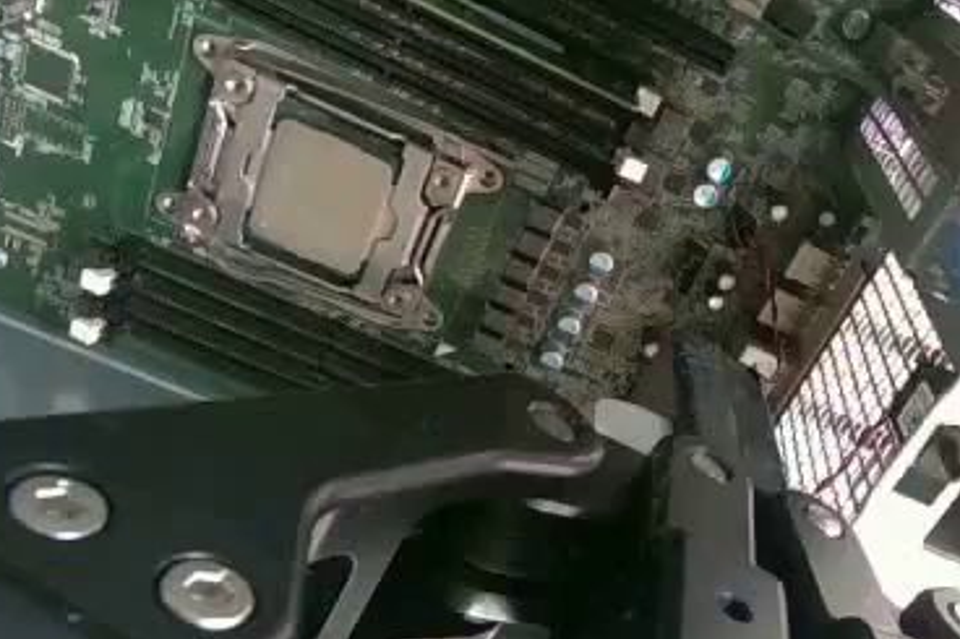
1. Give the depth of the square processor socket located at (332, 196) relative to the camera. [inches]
13.2 inches
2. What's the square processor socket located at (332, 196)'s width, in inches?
1.7 inches
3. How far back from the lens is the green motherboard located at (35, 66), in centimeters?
32.4 centimeters
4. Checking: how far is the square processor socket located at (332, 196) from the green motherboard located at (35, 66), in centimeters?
10.0 centimeters
